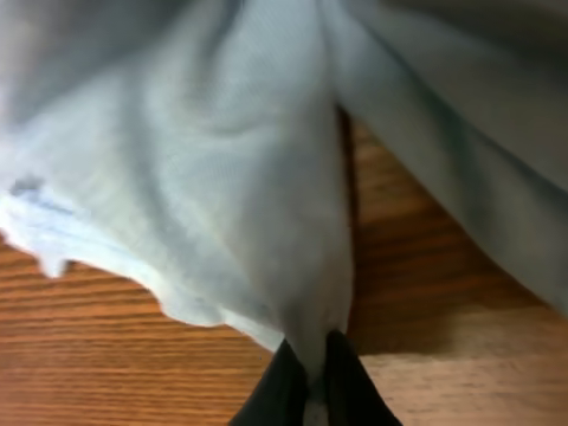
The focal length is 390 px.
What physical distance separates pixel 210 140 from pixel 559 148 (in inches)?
2.89

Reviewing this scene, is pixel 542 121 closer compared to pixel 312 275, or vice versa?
pixel 542 121

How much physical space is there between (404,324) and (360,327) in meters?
0.01

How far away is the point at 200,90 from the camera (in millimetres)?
89

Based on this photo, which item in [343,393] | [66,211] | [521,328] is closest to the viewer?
[343,393]

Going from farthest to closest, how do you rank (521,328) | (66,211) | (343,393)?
(66,211), (521,328), (343,393)

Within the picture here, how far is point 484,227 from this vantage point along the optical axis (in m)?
0.08

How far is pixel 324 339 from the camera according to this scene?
0.09 metres

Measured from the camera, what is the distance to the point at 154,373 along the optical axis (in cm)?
12.7

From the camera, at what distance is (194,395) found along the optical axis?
12.5 cm

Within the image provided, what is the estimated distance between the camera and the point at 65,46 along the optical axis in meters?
0.10

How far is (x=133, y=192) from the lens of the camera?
0.10 m

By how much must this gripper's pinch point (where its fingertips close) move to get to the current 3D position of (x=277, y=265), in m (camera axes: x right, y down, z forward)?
(-0.009, -0.021, 0.001)

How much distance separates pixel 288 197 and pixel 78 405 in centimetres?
11.9

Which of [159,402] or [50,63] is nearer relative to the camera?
[50,63]

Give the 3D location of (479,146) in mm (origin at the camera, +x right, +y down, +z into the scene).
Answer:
(40, -14, 74)

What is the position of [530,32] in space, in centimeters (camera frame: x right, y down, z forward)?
(4.5, -3.3, 6.6)

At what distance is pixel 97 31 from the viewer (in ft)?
0.30

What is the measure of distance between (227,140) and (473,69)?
0.177ft

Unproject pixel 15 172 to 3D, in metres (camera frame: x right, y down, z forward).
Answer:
(-0.074, -0.011, 0.113)

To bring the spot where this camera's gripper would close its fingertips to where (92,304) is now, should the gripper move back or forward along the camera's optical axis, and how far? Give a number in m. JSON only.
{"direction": "forward", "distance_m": 0.031}

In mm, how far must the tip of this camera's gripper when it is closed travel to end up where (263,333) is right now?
16

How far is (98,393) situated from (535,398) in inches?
5.38

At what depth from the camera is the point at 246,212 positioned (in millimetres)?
94

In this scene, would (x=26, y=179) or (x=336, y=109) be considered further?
(x=26, y=179)

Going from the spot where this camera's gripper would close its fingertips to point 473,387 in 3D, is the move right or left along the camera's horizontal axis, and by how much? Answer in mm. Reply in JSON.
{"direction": "right", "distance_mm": 40}

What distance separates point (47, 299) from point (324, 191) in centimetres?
10.3
